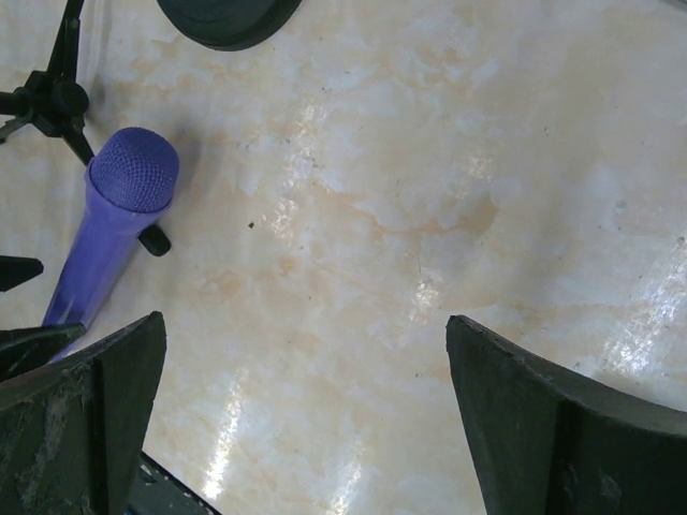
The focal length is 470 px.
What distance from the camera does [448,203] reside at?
232 millimetres

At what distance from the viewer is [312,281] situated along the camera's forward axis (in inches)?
10.71

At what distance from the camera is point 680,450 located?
5.7 centimetres

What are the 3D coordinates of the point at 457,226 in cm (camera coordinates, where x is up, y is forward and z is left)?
(1.5, 23.2, -5.6)

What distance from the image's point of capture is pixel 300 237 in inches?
10.63

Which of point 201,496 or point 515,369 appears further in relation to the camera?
point 201,496

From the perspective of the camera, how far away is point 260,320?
0.964ft

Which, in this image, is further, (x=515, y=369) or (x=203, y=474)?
(x=203, y=474)

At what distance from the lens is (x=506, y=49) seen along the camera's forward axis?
20.9 cm

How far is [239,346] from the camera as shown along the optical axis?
304mm

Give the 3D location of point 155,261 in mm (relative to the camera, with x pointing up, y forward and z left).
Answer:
(-3, 324, 135)

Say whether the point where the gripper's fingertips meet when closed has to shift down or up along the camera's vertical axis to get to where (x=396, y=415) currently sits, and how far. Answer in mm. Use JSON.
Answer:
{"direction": "down", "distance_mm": 69}

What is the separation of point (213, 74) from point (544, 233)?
0.674ft

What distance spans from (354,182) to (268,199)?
5.6 cm

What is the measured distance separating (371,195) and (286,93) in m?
0.076

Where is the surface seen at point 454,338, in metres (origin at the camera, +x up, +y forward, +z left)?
(-0.025, 0.143, -0.033)

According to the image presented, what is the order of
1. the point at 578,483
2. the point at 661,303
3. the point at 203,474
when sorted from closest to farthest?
the point at 578,483 < the point at 661,303 < the point at 203,474

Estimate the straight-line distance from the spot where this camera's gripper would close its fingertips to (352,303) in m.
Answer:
0.117

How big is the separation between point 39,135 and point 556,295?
1.255ft

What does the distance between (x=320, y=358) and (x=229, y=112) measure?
0.158 meters

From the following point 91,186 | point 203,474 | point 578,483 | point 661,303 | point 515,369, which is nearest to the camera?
point 578,483

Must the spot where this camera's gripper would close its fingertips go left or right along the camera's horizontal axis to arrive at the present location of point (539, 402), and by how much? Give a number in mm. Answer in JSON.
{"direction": "right", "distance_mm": 50}

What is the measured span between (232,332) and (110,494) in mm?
202

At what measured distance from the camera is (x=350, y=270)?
10.26 inches

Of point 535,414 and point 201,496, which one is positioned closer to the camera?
point 535,414

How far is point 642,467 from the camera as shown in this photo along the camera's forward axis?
0.208 ft

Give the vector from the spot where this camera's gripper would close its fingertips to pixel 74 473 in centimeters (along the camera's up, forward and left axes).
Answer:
(-2.2, -6.0, 4.1)
